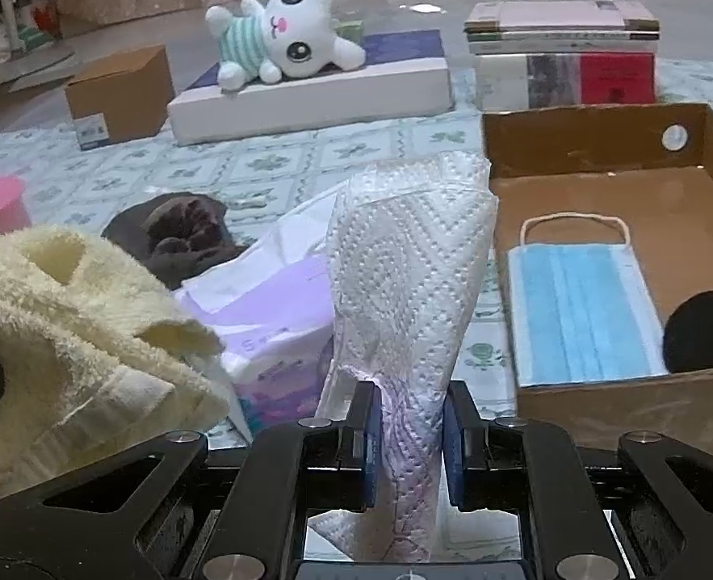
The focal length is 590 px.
How far does pixel (x=64, y=444) sit from pixel (x=391, y=514)?
A. 46 millimetres
B. 97 millimetres
C. 203 millimetres
Answer:
B
What's the depth of pixel (x=653, y=271) in this frame?
A. 106 millimetres
B. 723 millimetres
C. 200 millimetres
D. 381 millimetres
Answer:
D
Say whether pixel (x=161, y=56) sits closer to the lens than pixel (x=391, y=514) does.
A. No
B. Yes
Answer:
A
Find the distance between pixel (x=51, y=12) and the camera.
A. 4015 millimetres
B. 2055 millimetres
Answer:
B
How far does pixel (x=64, y=444) lie from the point of view of this shot?
A. 90 millimetres
B. 160 millimetres
Answer:
B
Estimate the camera's range to pixel (x=232, y=166).
A. 1122 millimetres
B. 386 millimetres
C. 658 millimetres
Answer:
C
Estimate how far from the lens pixel (x=148, y=288) is.
A. 185 millimetres
B. 299 millimetres
Answer:
A
What's the straight distance from pixel (x=653, y=271) over to pixel (x=161, y=56)?
A. 200 millimetres
B. 774 millimetres
C. 394 millimetres
Answer:
B
